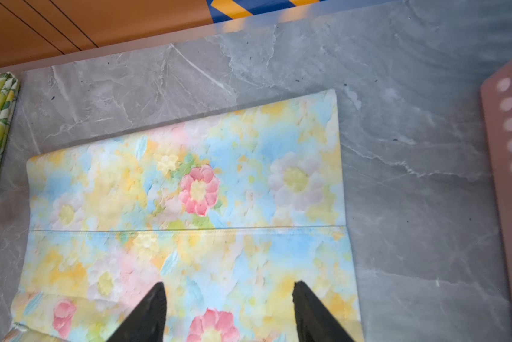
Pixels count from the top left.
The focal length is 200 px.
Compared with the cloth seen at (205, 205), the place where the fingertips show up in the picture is lower.
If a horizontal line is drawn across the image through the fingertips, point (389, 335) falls below it.
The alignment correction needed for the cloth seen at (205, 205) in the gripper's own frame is 0.9in to the left and 1.3in down.
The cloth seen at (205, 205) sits 8.3in from the camera.
